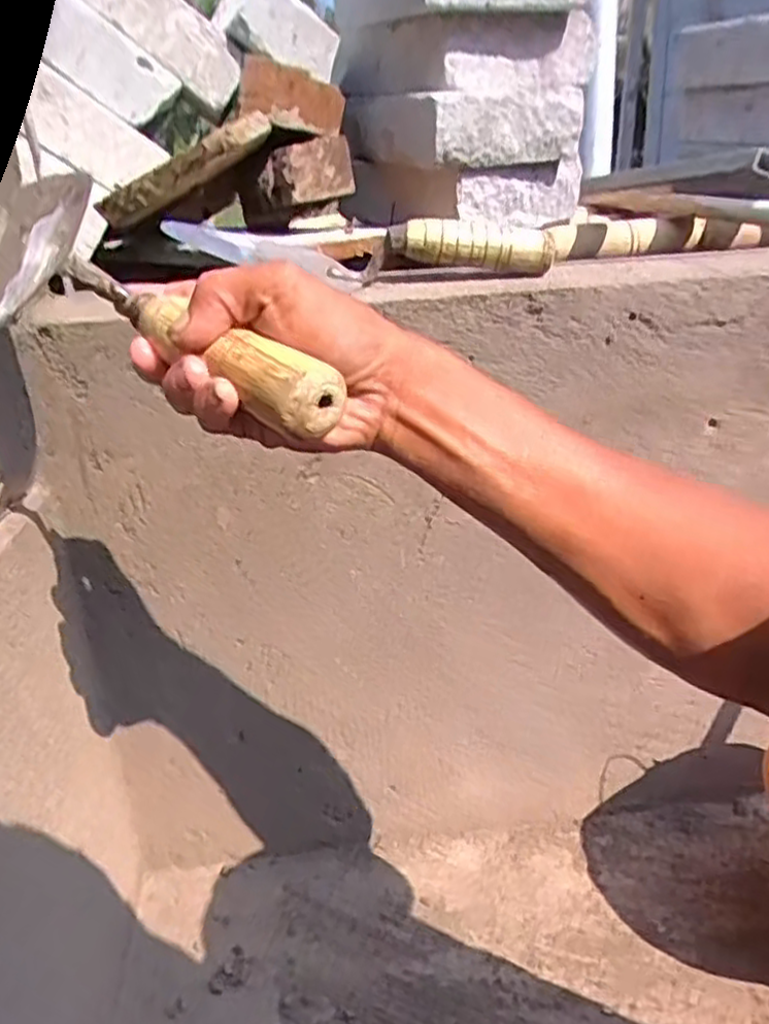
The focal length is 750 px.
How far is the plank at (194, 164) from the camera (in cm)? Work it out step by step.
Edge pixels: (106, 221), (270, 122)
True size ≈ 17.1 cm
Apparent size = √((270 − 106)² + (221 − 122)²) = 192 px
Depth = focal length × true size ÷ apparent size = 750 × 17.1 ÷ 192 = 66.8 cm
